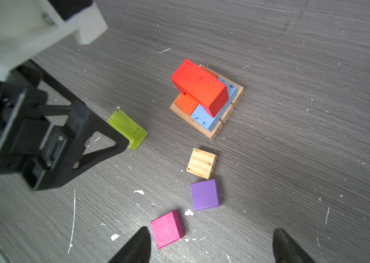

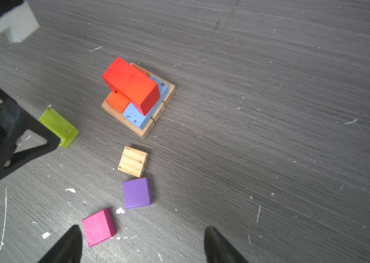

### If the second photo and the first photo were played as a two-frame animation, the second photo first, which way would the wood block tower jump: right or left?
right

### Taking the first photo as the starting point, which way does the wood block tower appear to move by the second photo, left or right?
left

